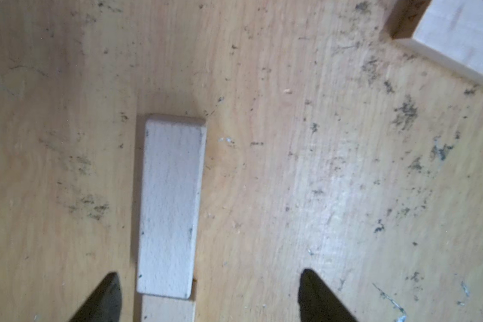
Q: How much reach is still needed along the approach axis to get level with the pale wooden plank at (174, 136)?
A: 56 millimetres more.
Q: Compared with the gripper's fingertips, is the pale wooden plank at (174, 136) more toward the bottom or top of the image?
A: The pale wooden plank at (174, 136) is closer to the top edge than the gripper's fingertips.
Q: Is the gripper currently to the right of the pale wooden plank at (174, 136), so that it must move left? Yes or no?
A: yes
